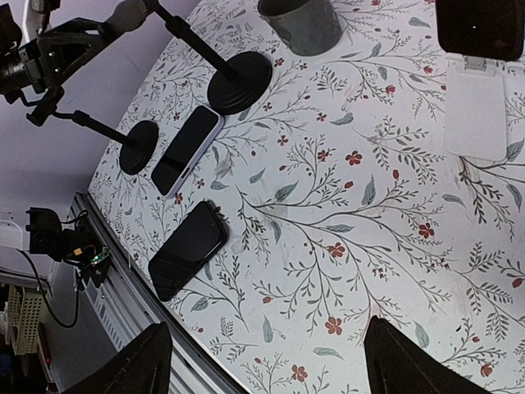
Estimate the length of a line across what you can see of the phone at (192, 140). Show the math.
True span ≈ 14.6 cm
Edge pixels: (158, 189), (213, 111)
Span in the image = √((213 - 158)² + (189 - 111)²) = 95 px
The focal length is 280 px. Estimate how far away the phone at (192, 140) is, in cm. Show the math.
Depth = focal length × true span / span in the image = 280 × 14.6 / 95 = 43.0 cm
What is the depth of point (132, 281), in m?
0.41
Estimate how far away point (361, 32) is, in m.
0.32
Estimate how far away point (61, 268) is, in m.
0.59
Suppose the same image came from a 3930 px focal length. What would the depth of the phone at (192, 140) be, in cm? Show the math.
Depth = focal length × true span / span in the image = 3930 × 14.6 / 95 = 604.0 cm
